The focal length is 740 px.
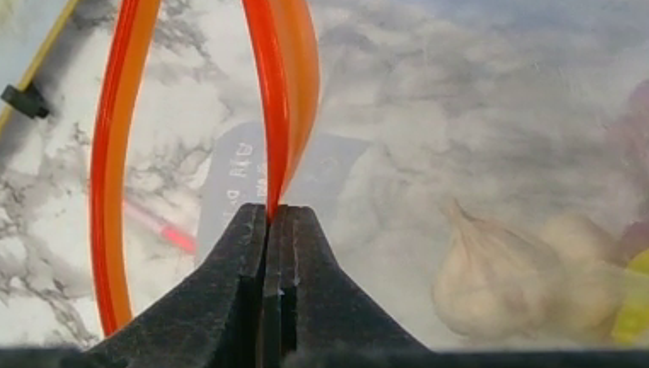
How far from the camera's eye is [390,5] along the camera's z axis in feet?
1.397

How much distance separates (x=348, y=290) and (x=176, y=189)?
1.346ft

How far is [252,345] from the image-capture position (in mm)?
84

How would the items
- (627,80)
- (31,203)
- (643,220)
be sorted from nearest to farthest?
(643,220), (627,80), (31,203)

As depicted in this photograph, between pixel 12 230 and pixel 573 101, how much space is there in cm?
44.2

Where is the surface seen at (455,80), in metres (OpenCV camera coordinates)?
(0.071, -0.056, 0.398)

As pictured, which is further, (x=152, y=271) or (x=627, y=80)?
(x=152, y=271)

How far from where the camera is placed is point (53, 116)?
585 mm

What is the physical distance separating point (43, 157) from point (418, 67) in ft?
1.078

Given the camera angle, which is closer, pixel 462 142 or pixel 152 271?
pixel 462 142

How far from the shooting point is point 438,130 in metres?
0.398

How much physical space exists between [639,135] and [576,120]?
31mm

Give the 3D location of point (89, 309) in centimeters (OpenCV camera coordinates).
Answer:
(-16.5, 8.7, 52.3)

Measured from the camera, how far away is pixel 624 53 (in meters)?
0.351

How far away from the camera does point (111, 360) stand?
0.074 m

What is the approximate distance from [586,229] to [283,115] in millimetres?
230

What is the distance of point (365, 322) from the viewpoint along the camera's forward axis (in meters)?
0.088

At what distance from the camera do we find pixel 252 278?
105 millimetres

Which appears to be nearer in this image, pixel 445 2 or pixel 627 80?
pixel 627 80

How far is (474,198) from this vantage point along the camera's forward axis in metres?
0.380

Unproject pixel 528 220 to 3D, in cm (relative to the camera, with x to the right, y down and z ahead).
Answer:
(9.9, 1.7, 36.0)

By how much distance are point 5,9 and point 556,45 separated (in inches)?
16.27

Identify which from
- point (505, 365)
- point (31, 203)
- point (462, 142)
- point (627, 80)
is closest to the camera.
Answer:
point (505, 365)
